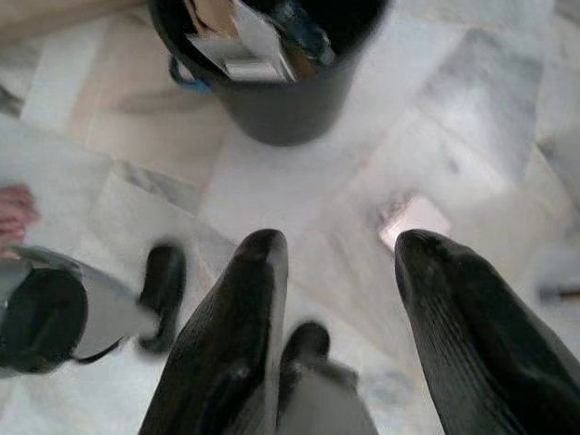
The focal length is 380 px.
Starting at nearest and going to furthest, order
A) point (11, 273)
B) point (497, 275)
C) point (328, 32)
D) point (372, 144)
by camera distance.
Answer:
point (497, 275) < point (11, 273) < point (328, 32) < point (372, 144)

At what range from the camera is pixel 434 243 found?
0.083 meters

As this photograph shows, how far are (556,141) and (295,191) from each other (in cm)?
45.7

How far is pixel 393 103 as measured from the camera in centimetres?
66.4

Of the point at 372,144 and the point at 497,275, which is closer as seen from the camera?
the point at 497,275

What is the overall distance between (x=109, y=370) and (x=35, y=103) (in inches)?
20.59

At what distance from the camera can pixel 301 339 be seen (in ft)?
1.995

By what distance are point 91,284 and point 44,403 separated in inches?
19.35

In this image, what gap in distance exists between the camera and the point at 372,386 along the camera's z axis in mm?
628

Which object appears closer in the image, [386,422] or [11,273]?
[11,273]

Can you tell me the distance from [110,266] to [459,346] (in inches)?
28.19

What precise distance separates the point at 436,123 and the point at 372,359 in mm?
419

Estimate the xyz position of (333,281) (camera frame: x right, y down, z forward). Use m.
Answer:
(0.073, 0.108, 0.646)

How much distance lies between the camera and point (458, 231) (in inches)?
25.43

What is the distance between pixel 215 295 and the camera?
6.8 cm

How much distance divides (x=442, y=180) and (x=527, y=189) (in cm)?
14.6

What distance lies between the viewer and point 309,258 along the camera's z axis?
65.2 centimetres

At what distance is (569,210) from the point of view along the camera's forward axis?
0.643 m

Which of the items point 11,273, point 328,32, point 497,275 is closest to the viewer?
point 497,275

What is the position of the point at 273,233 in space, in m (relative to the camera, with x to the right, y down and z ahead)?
(-0.004, 0.004, 0.090)

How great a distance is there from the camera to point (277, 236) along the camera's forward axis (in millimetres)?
90

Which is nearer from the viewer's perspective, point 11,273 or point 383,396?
point 11,273

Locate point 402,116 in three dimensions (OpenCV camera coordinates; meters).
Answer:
(0.196, -0.178, 0.662)
